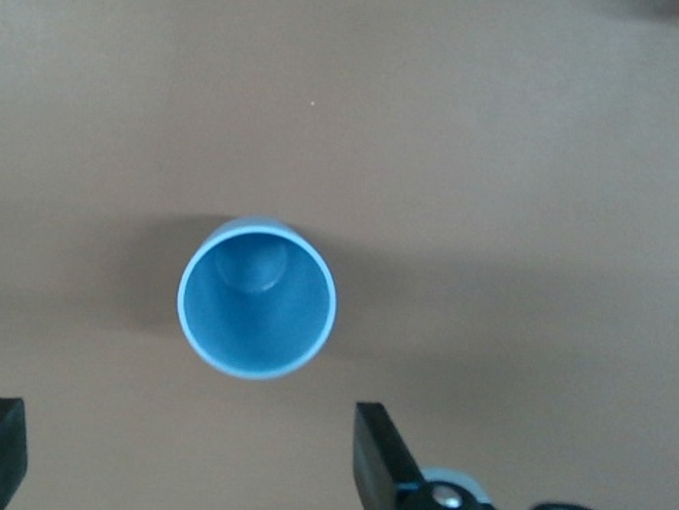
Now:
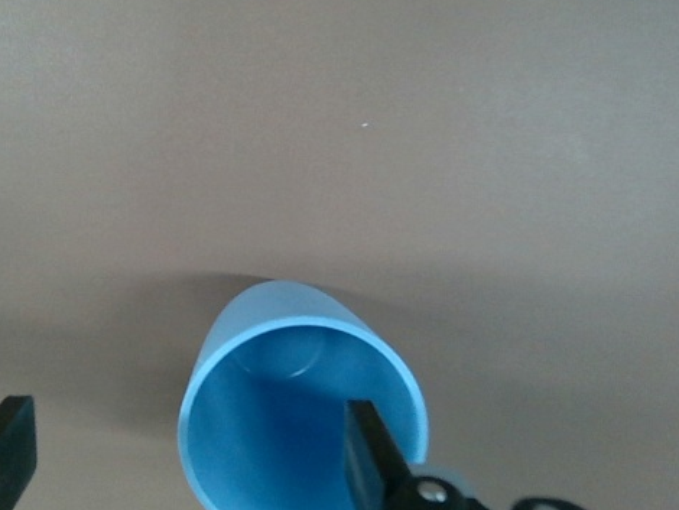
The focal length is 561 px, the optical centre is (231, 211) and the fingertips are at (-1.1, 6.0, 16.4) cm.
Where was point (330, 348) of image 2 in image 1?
[289, 266]
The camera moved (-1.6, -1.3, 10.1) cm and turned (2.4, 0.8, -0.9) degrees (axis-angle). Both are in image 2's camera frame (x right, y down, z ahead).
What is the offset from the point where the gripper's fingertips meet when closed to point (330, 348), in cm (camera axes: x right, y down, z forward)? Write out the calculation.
Same point in image 1: (289, 266)
Lens distortion: small
With the camera's turn undone = (289, 266) rotated by (-2.4, -0.8, 0.9) degrees = (280, 291)
Disparity in y = 291 - 348 = -57 px
Pixels from centre = 291 - 211 = 80 px
Depth = (focal length * move down - pixels from centre * move ahead) / disparity = (561 * (-1.3) - 80 * 10.1) / (-57) = (-729.3 - 808) / (-57) = -1537.3 / (-57) = 27.0 cm
Right of the camera = (x - centre x) * depth / focal length = (330 - 231) * 27.0 / 561 = 4.8 cm
Down from the camera = (y - centre y) * depth / focal length = (348 - 211) * 27.0 / 561 = 6.6 cm
Offset = (right, down, depth) - fingertips = (4.8, 6.6, 27.0) - (-1.1, 6.0, 16.4) = (5.9, 0.6, 10.6) cm
Would closing now pinch that exact spot? no
